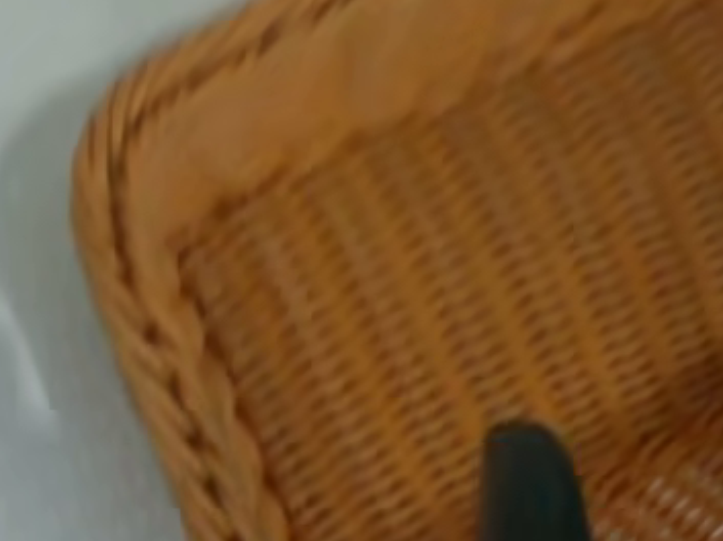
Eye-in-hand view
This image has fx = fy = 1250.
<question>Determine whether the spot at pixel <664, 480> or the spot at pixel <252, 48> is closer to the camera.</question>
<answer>The spot at pixel <252, 48></answer>
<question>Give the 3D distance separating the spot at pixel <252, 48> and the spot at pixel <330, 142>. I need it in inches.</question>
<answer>Around 3.4 in</answer>
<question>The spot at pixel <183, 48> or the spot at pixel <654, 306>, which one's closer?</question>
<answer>The spot at pixel <183, 48></answer>
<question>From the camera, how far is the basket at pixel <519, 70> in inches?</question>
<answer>Around 15.0 in</answer>
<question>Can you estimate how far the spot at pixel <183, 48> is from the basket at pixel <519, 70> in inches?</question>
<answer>Around 5.7 in</answer>
